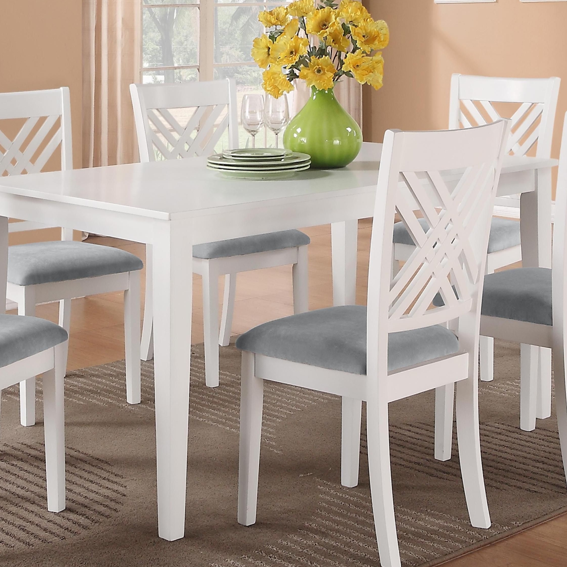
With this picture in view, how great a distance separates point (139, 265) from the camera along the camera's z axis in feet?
11.6

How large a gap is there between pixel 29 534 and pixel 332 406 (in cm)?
122

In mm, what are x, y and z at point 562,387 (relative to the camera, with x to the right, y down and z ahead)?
(678, 251, 2933)

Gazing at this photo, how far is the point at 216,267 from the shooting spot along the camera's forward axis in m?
3.67

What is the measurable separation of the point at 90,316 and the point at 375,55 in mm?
2121

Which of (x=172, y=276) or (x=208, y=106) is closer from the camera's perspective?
(x=172, y=276)

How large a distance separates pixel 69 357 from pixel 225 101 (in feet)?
3.49

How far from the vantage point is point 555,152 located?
689 centimetres

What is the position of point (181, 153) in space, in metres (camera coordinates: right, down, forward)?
(-0.35, -0.44, 4.03)

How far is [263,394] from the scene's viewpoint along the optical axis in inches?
140

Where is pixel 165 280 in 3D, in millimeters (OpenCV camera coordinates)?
(-254, -7, 2570)

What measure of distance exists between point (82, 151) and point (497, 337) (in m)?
3.02

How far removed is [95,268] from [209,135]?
930 mm

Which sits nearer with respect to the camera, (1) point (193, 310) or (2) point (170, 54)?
(1) point (193, 310)

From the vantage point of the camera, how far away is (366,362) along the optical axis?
2.53m

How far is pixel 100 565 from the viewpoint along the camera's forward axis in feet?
8.41

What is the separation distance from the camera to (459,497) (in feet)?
9.79

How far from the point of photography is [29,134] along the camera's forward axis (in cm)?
436

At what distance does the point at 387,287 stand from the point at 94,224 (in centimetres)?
71

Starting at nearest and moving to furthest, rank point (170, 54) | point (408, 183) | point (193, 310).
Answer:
point (408, 183) < point (193, 310) < point (170, 54)

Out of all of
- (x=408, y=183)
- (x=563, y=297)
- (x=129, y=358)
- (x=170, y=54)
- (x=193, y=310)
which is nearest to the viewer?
(x=408, y=183)

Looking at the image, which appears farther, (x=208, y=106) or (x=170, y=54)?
(x=170, y=54)

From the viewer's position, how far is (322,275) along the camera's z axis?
5521 mm
